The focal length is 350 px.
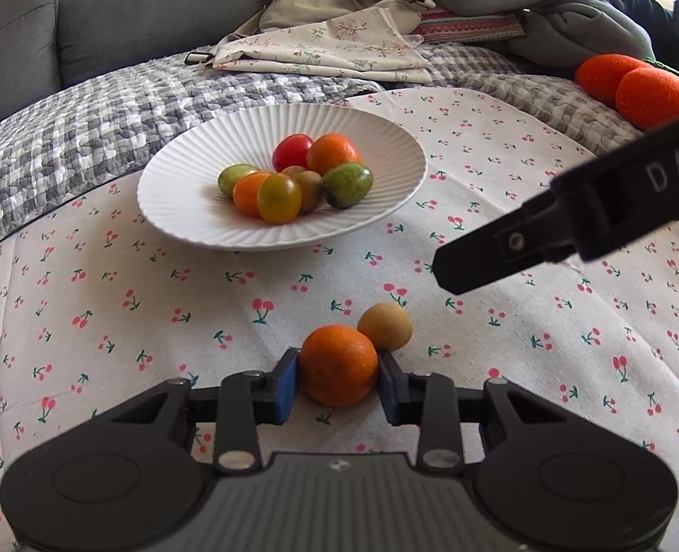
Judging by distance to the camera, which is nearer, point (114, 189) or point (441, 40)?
point (114, 189)

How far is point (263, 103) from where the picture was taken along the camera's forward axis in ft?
1.14

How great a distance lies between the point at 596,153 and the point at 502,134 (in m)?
0.13

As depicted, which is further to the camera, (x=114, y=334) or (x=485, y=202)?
(x=485, y=202)

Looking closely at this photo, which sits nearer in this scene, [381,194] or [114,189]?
[381,194]

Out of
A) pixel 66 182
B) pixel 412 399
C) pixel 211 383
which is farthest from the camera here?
pixel 66 182

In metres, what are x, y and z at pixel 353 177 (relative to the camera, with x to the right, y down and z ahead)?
(0.008, -0.061, 0.209)

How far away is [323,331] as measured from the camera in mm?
140

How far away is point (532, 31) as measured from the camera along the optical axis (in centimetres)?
48.2

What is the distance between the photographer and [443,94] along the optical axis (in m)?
0.40

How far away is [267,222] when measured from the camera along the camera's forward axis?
216 millimetres

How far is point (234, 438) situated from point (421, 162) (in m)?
0.21

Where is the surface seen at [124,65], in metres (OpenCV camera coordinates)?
(-0.481, -0.471, 0.561)

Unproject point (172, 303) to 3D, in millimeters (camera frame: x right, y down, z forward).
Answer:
(-101, 17, 192)

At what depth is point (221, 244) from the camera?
16.8 cm

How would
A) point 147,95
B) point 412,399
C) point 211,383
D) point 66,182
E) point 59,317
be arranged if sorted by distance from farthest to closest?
point 147,95
point 66,182
point 59,317
point 211,383
point 412,399

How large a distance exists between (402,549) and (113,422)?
69 millimetres

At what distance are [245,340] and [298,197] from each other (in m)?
0.09

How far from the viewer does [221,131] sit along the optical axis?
28.5 cm

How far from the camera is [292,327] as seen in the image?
184 millimetres

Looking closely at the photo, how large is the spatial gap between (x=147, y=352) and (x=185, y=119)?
0.26 meters

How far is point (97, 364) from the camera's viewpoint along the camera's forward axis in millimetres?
162

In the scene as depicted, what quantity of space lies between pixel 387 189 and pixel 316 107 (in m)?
0.15
